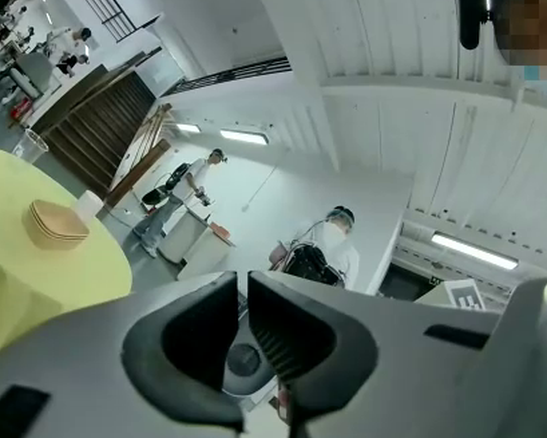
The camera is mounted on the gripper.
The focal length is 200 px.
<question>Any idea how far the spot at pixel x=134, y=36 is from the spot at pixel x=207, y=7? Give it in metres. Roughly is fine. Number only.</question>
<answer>4.3</answer>
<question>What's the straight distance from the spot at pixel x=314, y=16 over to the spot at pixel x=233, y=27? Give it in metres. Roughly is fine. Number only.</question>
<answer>5.1</answer>
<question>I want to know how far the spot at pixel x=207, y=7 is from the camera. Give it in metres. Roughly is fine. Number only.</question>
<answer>3.7</answer>
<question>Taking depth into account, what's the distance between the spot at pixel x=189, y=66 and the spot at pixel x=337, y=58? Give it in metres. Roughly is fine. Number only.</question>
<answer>7.0</answer>
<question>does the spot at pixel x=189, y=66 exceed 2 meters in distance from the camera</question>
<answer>yep</answer>
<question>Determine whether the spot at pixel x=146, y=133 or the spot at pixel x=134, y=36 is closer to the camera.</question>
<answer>spot at pixel x=134, y=36</answer>
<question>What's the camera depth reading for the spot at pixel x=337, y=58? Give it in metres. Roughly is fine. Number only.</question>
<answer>1.5</answer>
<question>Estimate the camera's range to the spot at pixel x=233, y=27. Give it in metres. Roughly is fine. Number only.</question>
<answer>4.2</answer>
